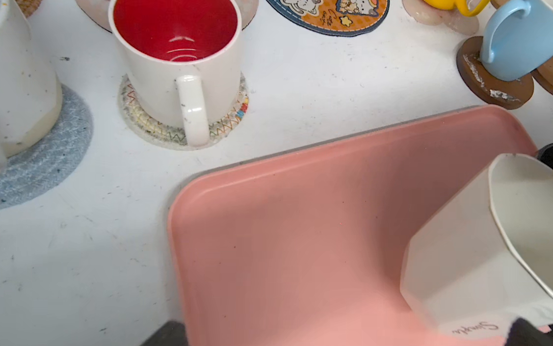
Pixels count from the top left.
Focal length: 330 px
[request] please estimate depth for point <277, 318>
Use centimeters.
[reply] Roughly 25 centimeters from the viewpoint.
[request] Where along the depth axis is point <5, 305>, counting from the camera, in centimeters?
[reply] Around 24 centimeters.
[request] Given 16 centimeters, is point <150, 40> nearer the camera than that?
[reply] No.
[request] Which is nearer in depth, point <273, 338> or point <180, 143>?
[reply] It's point <273, 338>.
[request] I'd like to know the distance between point <180, 143> and point <5, 305>. Use centimeters.
[reply] They're about 14 centimeters apart.
[request] Find the depth of point <360, 279>. Use centimeters.
[reply] Roughly 26 centimeters.
[request] Say the depth of point <5, 255>. Use centimeters.
[reply] Estimated at 26 centimeters.
